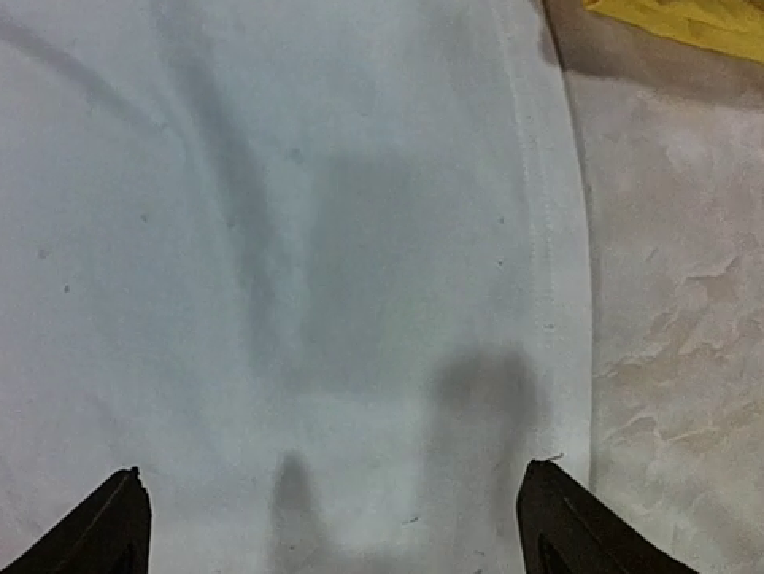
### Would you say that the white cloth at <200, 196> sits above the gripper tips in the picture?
Yes

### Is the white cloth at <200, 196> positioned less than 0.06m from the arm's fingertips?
No

